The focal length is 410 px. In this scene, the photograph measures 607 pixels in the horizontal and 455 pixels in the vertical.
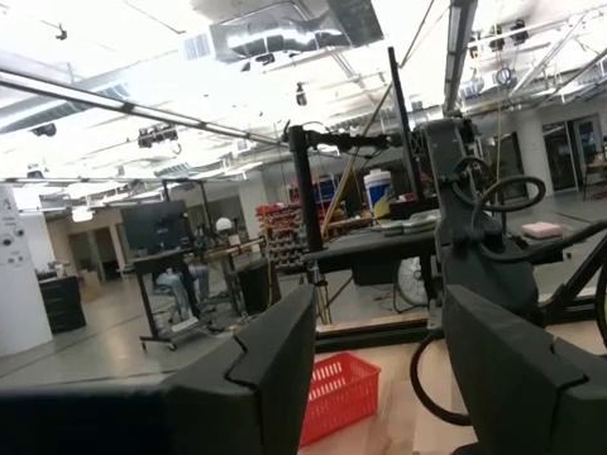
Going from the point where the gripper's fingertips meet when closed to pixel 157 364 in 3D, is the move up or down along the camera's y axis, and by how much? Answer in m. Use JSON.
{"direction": "down", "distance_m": 0.987}

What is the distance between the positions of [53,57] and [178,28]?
1.007 metres

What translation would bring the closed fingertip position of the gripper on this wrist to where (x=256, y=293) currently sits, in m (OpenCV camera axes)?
(-0.439, 0.579, 3.644)

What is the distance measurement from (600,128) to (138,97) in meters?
4.648

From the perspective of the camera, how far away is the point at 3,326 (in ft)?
13.287

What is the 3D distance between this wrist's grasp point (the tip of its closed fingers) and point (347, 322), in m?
0.794

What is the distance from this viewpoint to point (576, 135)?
403.7cm

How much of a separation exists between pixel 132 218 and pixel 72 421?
4005mm

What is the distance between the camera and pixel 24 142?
14.905 ft

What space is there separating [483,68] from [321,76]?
1.697 m

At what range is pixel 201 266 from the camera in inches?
152.83

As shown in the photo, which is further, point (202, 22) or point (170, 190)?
point (170, 190)

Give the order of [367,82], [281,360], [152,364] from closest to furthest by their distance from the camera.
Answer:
[281,360] < [152,364] < [367,82]

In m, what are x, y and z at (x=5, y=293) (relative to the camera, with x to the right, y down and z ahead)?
(-2.781, 0.626, 4.097)

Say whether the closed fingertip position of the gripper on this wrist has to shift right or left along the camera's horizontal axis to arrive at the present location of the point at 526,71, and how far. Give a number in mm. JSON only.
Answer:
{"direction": "right", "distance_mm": 2307}

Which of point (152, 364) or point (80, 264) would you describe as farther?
point (80, 264)

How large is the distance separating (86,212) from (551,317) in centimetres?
511.0

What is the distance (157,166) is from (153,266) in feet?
5.112

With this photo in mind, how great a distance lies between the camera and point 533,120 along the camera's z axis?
13.413 ft

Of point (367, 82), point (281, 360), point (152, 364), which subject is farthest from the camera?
point (367, 82)

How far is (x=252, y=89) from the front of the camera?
4427mm

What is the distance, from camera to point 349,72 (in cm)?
429.9

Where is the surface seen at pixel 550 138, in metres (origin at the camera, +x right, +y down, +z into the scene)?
(2.606, -0.943, 4.069)

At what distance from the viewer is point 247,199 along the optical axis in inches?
185.58

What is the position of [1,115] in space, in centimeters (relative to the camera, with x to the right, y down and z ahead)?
(-268.5, -100.2, 392.6)

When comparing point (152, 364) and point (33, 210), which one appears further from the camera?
point (33, 210)

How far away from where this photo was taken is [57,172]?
473.1cm
